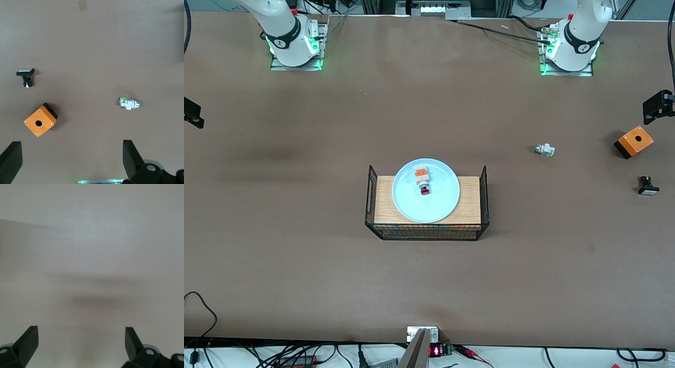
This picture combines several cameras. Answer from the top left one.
What's the approach-axis offset to the black-and-white switch at (25, 76) from the fingertips (inches)? No need to be exact. Just the number.
16
How far does the TCP still need to travel forward to reach the level of the orange box at (40, 120) (inches)? No need to be exact. Just the number.
15
How far ahead of your fingertips is the green-tipped white switch at (129, 103), counting only the way the gripper faces (inches)? No need to be exact. Just the number.
15
Before grasping the orange box at (40, 120), should you move the gripper right? (Y/N)
N.
